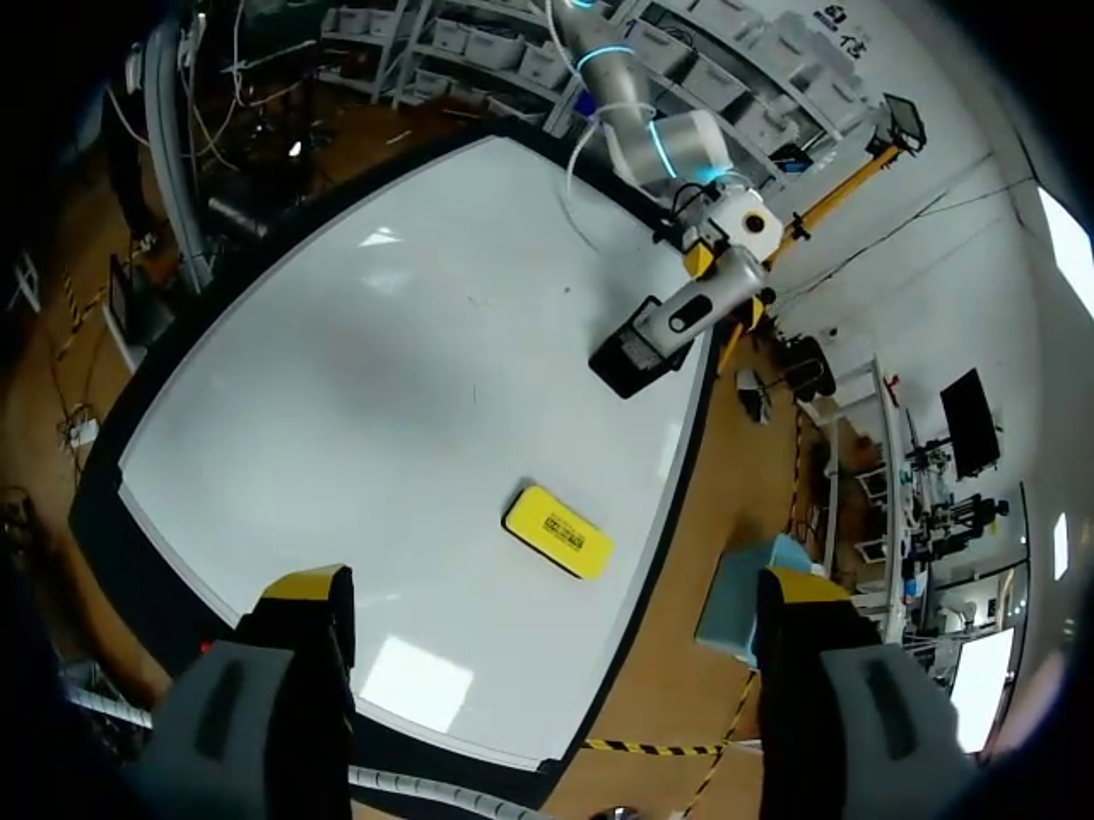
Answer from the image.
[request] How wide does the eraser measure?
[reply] 53 millimeters.
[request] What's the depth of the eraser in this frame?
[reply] 339 millimeters.
